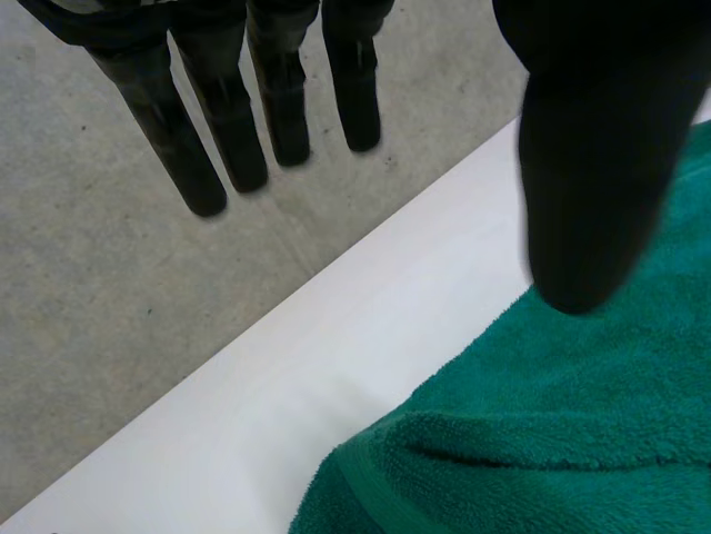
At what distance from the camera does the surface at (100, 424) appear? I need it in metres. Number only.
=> 0.535
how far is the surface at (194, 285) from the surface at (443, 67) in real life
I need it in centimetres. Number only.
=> 53.4
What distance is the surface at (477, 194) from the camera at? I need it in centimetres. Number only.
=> 63.0
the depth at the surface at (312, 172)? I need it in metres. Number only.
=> 0.622
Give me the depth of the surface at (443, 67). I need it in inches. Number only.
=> 28.8
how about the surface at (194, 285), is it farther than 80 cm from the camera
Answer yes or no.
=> no
